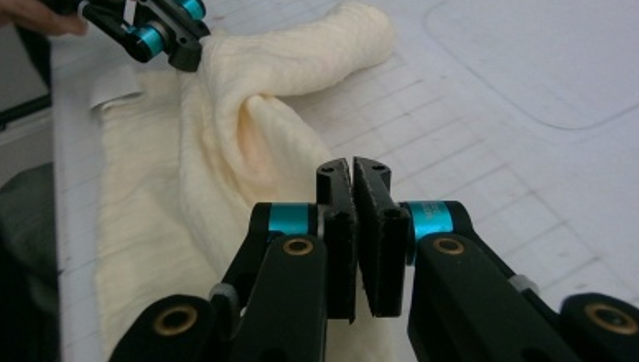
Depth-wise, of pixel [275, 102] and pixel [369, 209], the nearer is pixel [369, 209].
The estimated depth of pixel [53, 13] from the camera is 21.0 cm.
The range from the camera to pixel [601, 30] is 23.8 cm.
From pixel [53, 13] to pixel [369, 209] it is 23.8 cm.
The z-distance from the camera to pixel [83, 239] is 20.1 cm.
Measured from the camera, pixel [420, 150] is 20.4 cm away.
